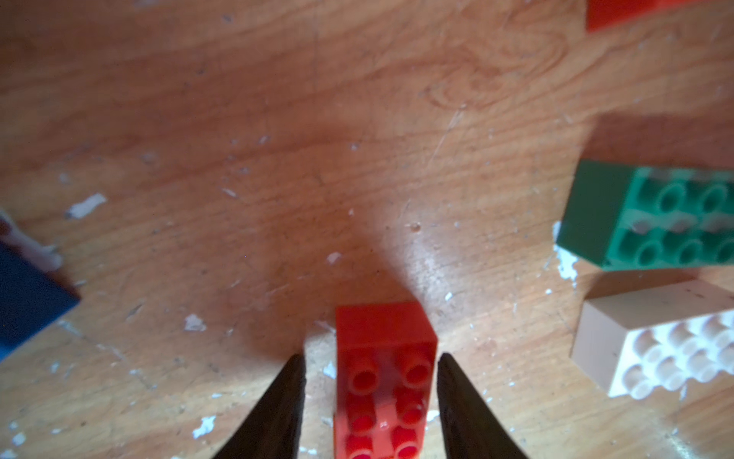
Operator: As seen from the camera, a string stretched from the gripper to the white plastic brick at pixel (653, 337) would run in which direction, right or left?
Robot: right
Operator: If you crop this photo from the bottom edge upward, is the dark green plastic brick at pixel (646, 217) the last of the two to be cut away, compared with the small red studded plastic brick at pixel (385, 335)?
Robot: yes
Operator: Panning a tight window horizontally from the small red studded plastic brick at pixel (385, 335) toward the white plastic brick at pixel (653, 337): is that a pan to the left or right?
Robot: right
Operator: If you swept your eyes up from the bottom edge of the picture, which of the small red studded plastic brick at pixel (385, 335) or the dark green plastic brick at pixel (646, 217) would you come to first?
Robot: the small red studded plastic brick
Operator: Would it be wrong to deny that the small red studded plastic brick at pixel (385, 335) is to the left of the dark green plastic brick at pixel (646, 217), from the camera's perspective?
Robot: yes
